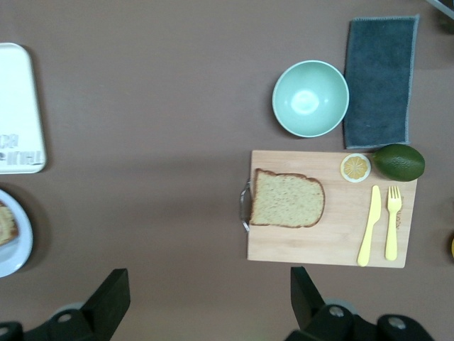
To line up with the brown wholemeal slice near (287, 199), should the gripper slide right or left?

right

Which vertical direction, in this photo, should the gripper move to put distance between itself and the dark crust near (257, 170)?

down

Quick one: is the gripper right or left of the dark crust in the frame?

left

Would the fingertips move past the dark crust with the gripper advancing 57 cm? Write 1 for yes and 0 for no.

1

